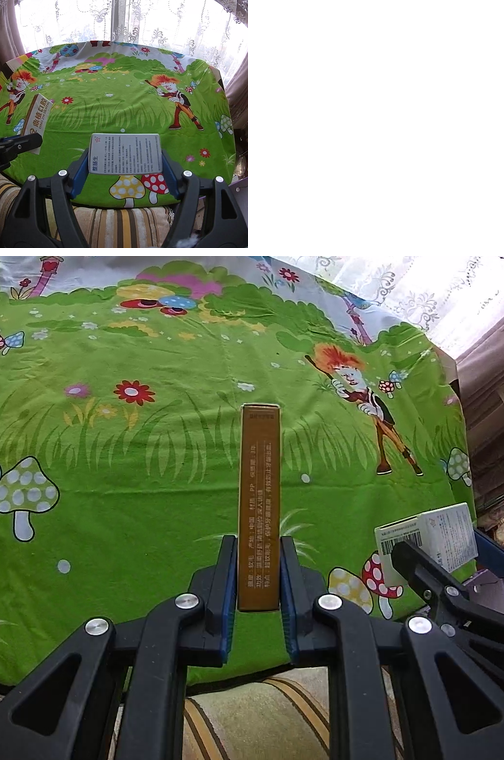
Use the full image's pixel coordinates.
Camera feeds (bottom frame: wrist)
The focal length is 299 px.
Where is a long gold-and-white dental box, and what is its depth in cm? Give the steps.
Position in the image: (259, 504)
Opposite edges: (257, 612), (262, 403)
Apparent size = sqrt((262 - 257)**2 + (612 - 403)**2) = 209 px
Real size ~ 7.8 cm
Distance = focal length * real size / apparent size = 299 * 7.8 / 209 = 11.2 cm
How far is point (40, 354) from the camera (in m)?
0.242
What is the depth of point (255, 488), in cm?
10.7
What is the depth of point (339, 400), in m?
0.403
